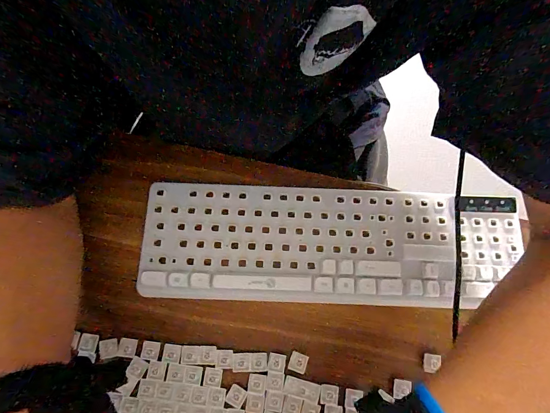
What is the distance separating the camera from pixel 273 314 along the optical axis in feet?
1.080

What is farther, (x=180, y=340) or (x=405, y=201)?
(x=405, y=201)

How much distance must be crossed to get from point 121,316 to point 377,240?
293 mm

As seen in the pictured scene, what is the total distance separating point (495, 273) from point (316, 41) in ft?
1.022

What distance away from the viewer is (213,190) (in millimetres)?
348

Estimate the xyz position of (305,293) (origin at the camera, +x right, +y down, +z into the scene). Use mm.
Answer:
(33, 94, 322)

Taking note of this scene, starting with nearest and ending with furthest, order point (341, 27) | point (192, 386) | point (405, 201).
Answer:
point (341, 27), point (192, 386), point (405, 201)

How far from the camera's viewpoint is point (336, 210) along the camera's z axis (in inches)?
13.66

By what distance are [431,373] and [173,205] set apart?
0.328 metres

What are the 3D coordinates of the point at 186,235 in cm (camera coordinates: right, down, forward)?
(-10.0, 3.2, 33.5)

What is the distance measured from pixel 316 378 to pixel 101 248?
0.879ft

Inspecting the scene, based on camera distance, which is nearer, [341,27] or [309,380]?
[341,27]

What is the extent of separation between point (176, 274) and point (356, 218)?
0.214m

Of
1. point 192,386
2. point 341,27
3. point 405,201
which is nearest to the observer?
point 341,27

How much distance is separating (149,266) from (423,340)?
311 mm

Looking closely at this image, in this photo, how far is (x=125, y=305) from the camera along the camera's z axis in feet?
1.048

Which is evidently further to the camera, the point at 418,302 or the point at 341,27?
the point at 418,302

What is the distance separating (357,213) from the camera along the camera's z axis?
0.347 m

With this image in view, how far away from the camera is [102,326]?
30.9 cm

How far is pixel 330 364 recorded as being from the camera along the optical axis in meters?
0.314

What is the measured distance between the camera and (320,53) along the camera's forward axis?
275mm

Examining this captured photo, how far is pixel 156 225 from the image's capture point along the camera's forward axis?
13.24 inches

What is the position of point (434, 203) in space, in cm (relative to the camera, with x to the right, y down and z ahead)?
(19.1, -0.4, 35.5)
